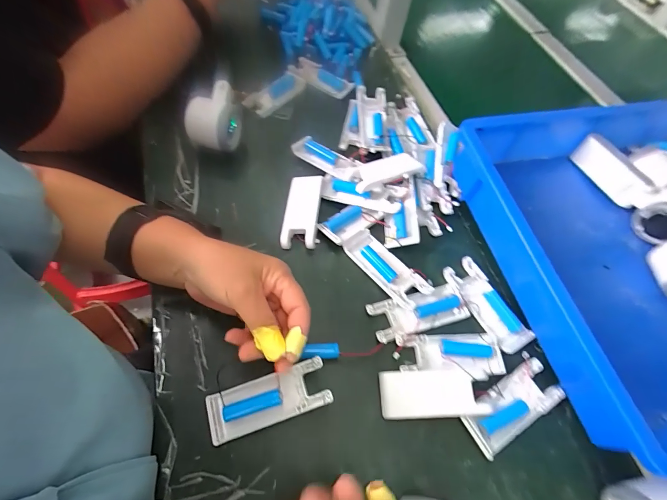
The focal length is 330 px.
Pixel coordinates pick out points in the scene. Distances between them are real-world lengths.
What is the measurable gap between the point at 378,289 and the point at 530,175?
284mm

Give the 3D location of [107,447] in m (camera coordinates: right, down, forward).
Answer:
(-0.156, 0.137, 0.226)

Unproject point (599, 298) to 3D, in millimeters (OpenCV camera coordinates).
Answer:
(308, 56, 378)

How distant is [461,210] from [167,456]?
40.1 centimetres

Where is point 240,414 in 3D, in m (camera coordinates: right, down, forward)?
(-0.080, 0.141, 0.280)

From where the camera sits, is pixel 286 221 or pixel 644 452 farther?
pixel 286 221

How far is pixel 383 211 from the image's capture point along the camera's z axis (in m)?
0.395

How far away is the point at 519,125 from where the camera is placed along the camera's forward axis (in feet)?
1.295

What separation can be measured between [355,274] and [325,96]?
1.026 ft

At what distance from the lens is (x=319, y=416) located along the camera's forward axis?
0.306 metres

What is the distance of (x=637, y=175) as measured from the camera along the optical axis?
417 mm

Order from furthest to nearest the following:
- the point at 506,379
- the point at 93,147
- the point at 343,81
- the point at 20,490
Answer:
the point at 343,81
the point at 93,147
the point at 506,379
the point at 20,490

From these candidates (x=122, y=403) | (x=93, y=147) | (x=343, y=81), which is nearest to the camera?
(x=122, y=403)

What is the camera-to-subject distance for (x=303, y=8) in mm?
592

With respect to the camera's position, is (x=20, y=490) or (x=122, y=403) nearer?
(x=20, y=490)

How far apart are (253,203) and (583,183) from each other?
0.456 m

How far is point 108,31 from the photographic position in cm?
41.7

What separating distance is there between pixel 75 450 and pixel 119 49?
0.468 m

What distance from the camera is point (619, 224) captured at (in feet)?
1.412

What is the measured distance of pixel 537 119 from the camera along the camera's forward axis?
39.9cm

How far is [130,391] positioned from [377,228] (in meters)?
0.286

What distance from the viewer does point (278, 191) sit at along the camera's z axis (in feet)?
1.404

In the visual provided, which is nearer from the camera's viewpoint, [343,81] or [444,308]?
[444,308]
